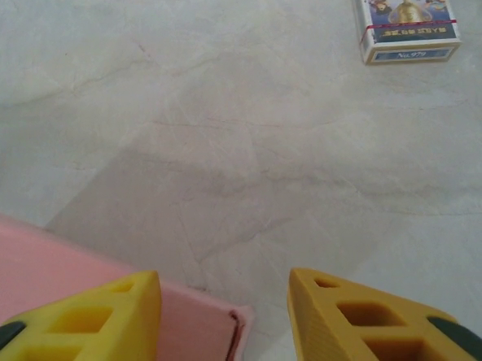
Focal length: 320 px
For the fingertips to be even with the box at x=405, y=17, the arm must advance 7.3 in.
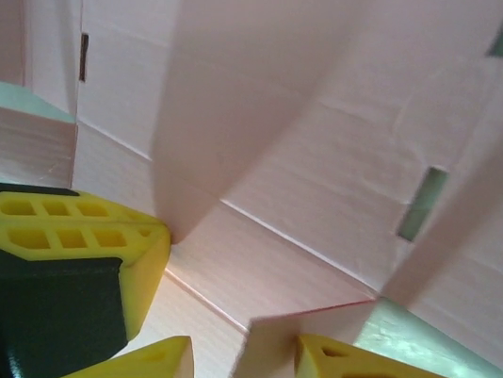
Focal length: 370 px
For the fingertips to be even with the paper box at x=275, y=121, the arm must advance 1.8 in.
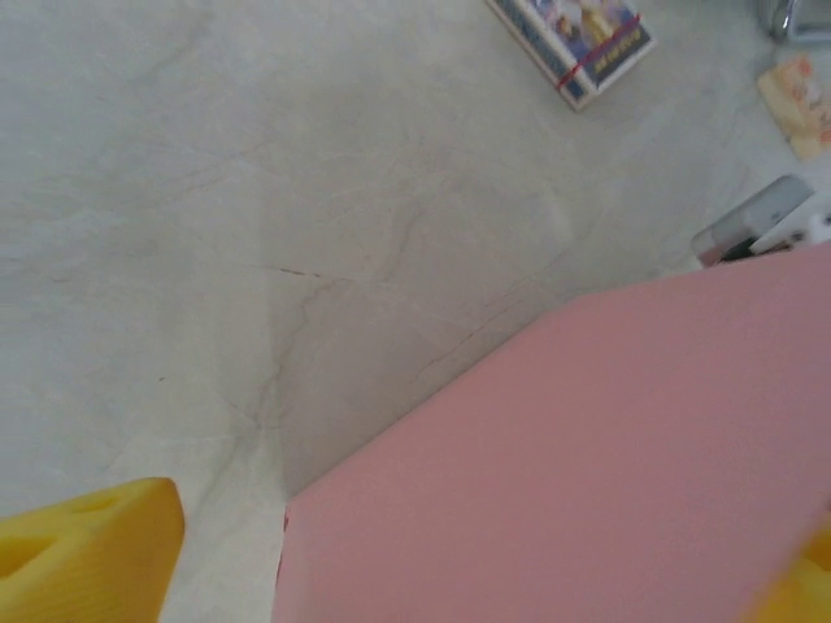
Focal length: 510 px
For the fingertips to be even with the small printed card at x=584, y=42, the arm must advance 9.2 in.
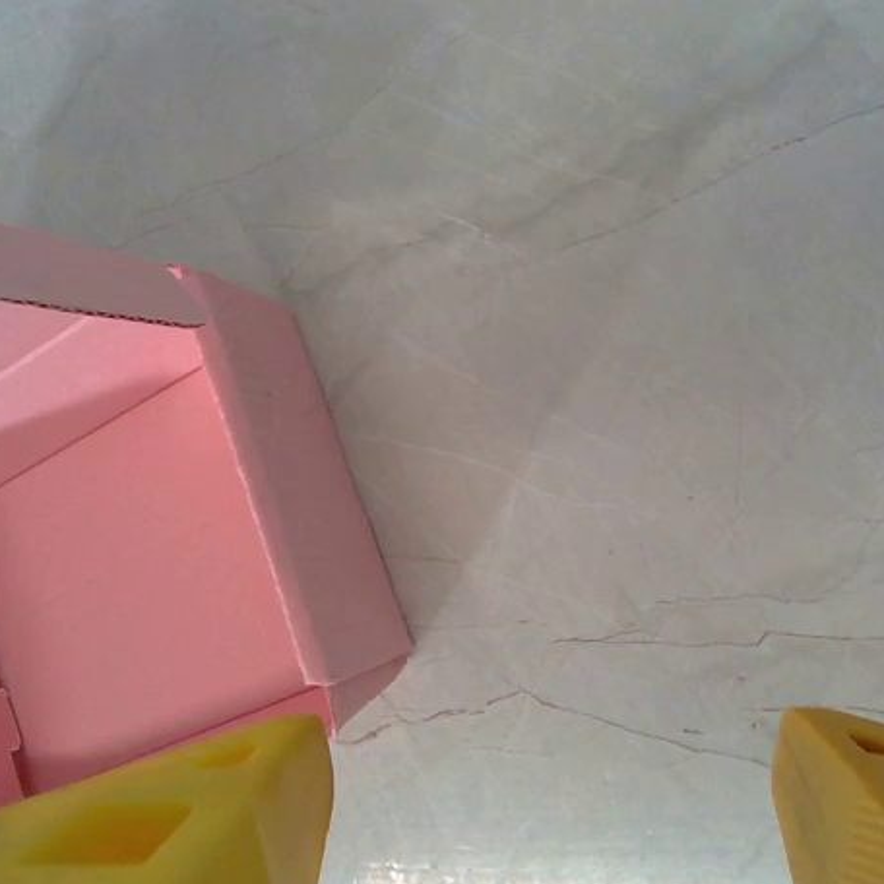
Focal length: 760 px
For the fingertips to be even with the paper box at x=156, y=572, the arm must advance 4.8 in.
